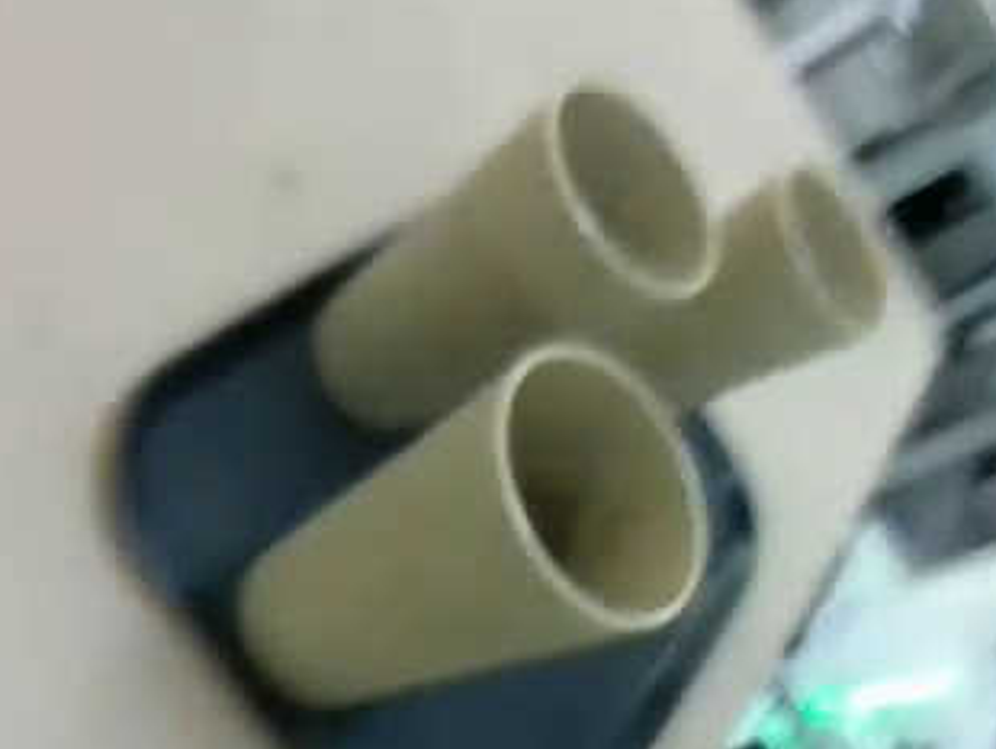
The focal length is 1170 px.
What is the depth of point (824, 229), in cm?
54.3
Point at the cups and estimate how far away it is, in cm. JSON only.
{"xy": [483, 538], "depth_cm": 32.0}
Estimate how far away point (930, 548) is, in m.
2.707
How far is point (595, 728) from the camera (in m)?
0.536
